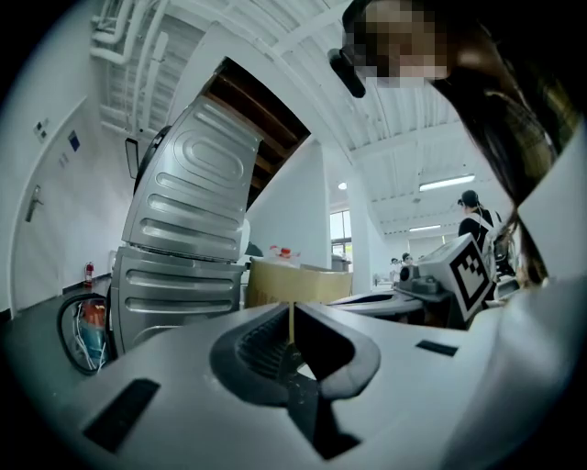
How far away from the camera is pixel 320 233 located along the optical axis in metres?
1.26

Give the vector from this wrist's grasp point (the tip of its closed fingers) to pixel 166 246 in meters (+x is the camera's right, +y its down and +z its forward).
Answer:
(-0.444, -0.013, 0.269)

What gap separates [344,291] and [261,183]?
5.533 feet

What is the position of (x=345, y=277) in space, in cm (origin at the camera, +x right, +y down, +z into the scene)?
(32.7, 26.7, 80.8)

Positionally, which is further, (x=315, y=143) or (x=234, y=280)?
(x=315, y=143)

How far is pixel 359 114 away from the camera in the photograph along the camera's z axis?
1.25 m

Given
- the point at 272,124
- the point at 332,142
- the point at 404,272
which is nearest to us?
the point at 404,272

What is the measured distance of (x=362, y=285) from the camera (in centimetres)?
166.6

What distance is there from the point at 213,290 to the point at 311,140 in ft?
6.23

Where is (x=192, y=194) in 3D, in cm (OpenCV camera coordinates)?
(-39.7, -16.1, 46.5)

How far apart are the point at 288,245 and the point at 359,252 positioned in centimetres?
106.8

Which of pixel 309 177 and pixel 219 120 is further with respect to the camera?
pixel 309 177

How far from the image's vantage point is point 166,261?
37.3 centimetres

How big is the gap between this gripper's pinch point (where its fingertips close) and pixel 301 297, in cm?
57.4

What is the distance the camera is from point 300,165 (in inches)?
64.42

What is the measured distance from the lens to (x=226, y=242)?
56.3 cm

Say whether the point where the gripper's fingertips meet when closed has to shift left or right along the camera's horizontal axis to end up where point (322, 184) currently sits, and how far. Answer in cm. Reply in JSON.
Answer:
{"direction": "right", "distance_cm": 29.9}

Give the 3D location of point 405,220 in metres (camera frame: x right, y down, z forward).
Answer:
(3.826, -0.477, 3.903)

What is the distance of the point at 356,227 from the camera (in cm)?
194.6

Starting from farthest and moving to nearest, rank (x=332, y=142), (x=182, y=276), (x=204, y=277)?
(x=332, y=142), (x=204, y=277), (x=182, y=276)

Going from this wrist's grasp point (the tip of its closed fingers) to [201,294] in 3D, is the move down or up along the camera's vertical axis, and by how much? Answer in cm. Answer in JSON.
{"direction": "down", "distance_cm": 17.5}

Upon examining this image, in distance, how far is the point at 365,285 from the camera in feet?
5.38

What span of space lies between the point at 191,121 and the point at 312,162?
133.6 cm

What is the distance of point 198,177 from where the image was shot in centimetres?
48.5

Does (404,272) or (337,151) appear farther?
(337,151)

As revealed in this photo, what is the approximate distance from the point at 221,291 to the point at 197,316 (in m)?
0.14

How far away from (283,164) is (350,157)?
967 millimetres
